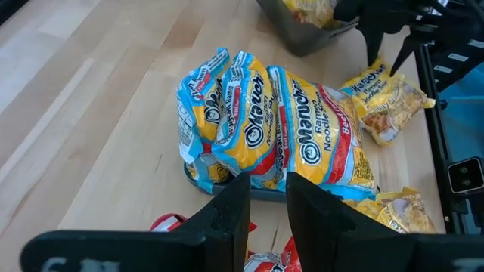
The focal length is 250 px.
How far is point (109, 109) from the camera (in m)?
0.34
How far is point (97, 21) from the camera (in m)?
0.42
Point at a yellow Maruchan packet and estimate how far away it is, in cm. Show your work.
Location: (389, 99)
Endpoints: (363, 71), (406, 122)
Span in the image = sqrt((406 - 363)^2 + (122 - 71)^2) = 67 px
True span ≈ 10.5 cm
Distance = focal length * true span / span in the image = 250 * 10.5 / 67 = 39.2 cm
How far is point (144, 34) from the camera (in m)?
0.42
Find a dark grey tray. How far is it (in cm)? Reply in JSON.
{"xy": [259, 195], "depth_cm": 27.2}
